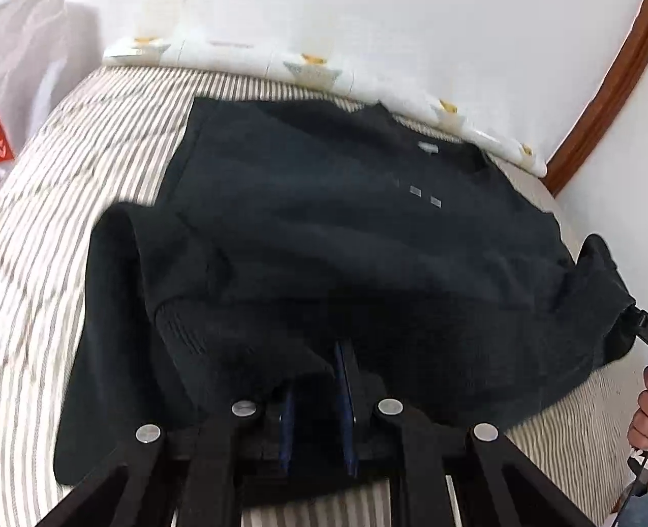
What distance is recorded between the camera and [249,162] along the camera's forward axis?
219 millimetres

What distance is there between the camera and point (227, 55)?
0.332 meters

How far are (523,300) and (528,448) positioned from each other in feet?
0.407

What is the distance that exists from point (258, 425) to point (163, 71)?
1.405 feet

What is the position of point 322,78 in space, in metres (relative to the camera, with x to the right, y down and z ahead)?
(0.000, -0.257, 0.382)

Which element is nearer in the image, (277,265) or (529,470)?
(529,470)

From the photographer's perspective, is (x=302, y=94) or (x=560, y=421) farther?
(x=302, y=94)

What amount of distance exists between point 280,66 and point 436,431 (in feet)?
1.415

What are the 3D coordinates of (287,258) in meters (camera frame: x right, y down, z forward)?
(-0.020, -0.003, 0.176)

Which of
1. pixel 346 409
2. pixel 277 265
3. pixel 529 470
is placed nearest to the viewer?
pixel 529 470

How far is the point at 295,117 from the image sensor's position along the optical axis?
26.5 cm

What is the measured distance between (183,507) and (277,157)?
23.0 cm

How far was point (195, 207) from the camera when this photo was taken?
7.15 inches

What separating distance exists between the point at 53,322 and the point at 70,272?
0.112 ft

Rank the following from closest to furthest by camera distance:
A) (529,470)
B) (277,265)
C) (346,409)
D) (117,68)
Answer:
1. (529,470)
2. (346,409)
3. (277,265)
4. (117,68)

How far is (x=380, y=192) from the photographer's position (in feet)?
0.828

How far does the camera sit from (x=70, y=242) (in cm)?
15.2

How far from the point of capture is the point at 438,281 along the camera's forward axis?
0.215 metres

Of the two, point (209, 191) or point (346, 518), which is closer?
point (346, 518)

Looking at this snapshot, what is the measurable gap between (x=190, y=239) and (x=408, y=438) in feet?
0.462

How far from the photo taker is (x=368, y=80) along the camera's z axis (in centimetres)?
40.6

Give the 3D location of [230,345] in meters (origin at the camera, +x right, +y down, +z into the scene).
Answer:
(-0.036, 0.031, 0.114)

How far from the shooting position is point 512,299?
228mm
